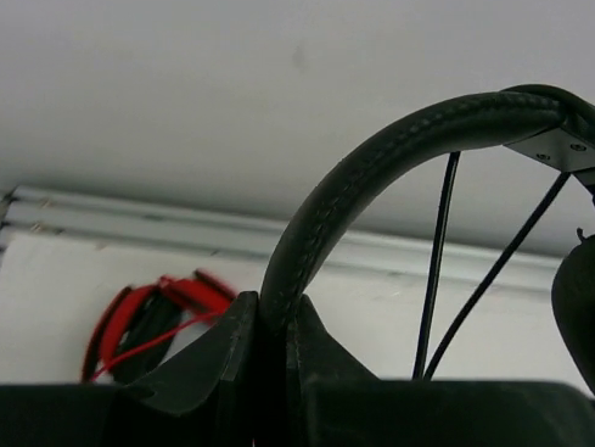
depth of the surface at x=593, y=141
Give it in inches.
5.6in
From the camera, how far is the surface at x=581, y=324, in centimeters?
17.7cm
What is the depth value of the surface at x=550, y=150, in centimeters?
14.8cm
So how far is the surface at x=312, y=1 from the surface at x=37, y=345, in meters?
0.377m
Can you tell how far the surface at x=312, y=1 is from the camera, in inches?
11.7in
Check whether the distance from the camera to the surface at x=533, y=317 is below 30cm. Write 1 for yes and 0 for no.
0
